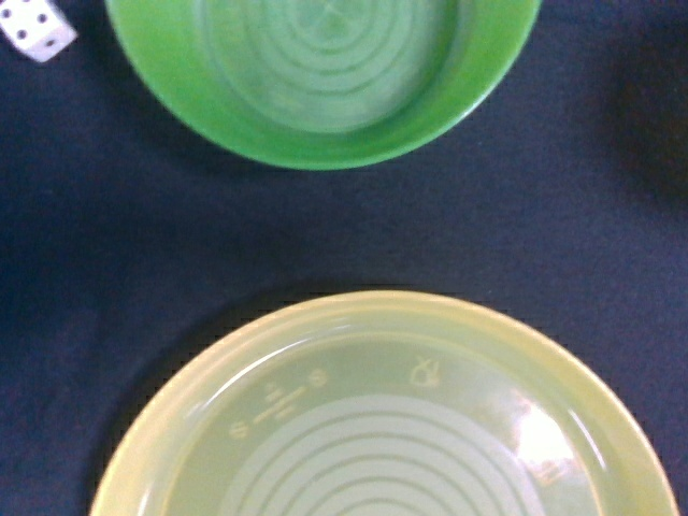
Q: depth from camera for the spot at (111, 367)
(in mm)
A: 223mm.
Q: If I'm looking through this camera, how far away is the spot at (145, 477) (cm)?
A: 21.1cm.
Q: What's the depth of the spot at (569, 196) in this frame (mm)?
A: 221mm.
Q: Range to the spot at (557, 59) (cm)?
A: 22.1cm.
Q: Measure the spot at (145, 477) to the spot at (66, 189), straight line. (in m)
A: 0.099m.
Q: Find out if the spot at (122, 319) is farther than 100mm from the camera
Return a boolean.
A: True
